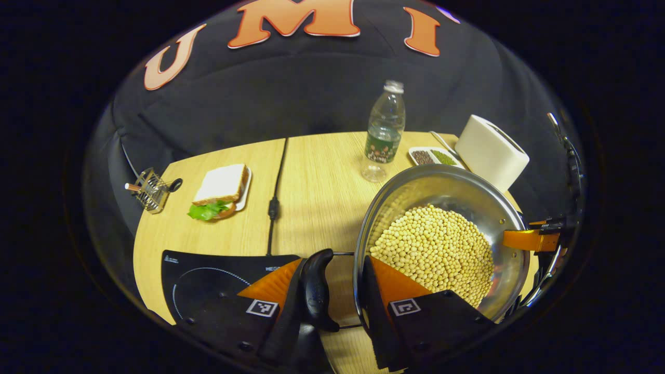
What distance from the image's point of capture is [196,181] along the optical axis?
0.32 metres

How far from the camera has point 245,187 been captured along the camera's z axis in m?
0.29

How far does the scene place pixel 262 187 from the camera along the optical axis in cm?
29.9

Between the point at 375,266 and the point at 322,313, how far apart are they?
0.193 feet

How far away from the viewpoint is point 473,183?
0.18 m

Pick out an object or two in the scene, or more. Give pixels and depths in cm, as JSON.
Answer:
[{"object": "induction cooktop", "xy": [208, 278], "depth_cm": 13.8}]

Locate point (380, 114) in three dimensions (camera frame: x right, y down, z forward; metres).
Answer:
(0.073, -0.130, 0.220)

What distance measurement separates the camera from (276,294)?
0.08 meters

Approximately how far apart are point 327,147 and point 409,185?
25.4cm

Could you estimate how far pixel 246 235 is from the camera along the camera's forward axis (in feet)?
0.75

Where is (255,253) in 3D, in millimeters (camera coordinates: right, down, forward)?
(-110, 105, 208)

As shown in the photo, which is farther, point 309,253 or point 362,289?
point 309,253

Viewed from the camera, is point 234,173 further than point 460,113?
No

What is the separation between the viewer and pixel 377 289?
0.08 metres

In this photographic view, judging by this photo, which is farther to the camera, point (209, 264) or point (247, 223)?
point (247, 223)

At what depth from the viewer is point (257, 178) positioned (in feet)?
1.04

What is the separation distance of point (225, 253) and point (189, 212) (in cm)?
12.5

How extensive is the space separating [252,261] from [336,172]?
0.770 feet
